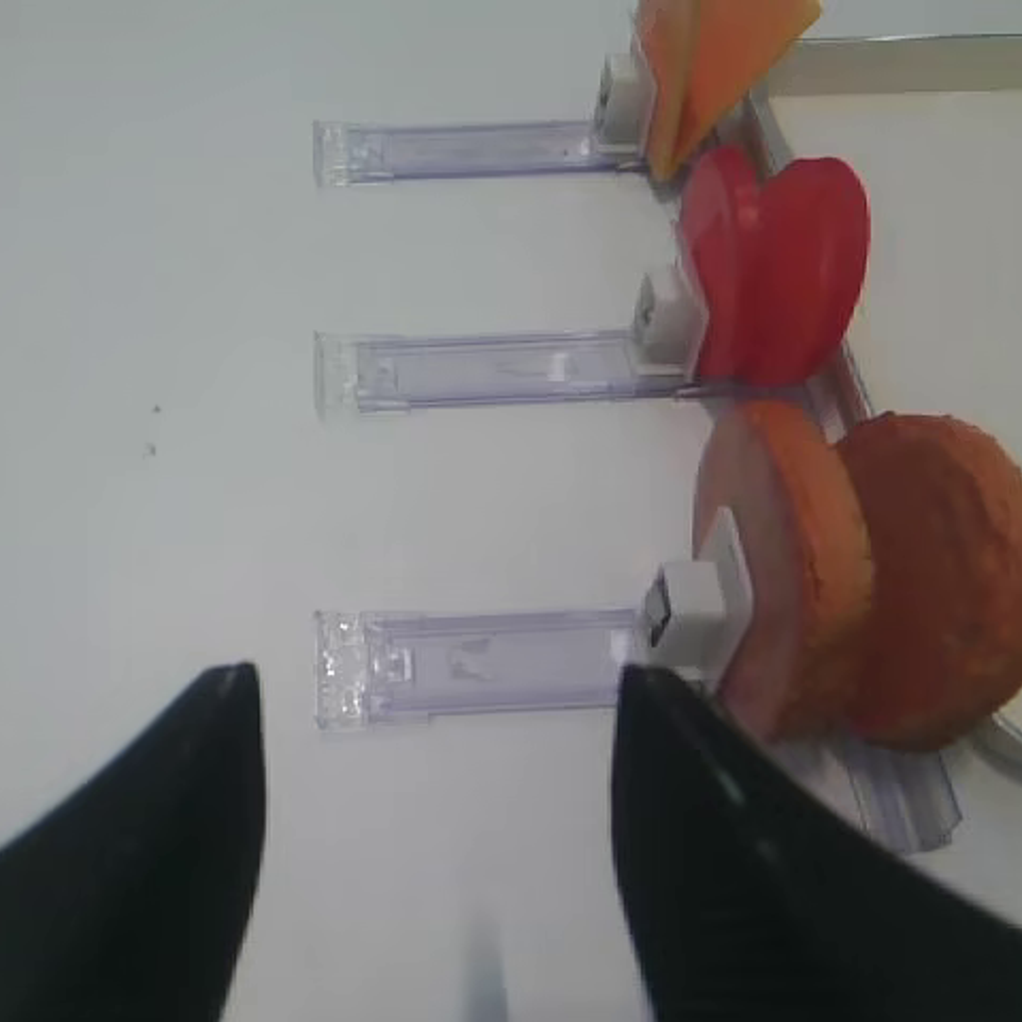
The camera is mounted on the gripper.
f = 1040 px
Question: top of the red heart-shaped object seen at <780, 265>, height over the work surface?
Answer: It reaches 84 millimeters.

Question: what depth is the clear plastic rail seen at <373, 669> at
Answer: About 341 millimeters from the camera.

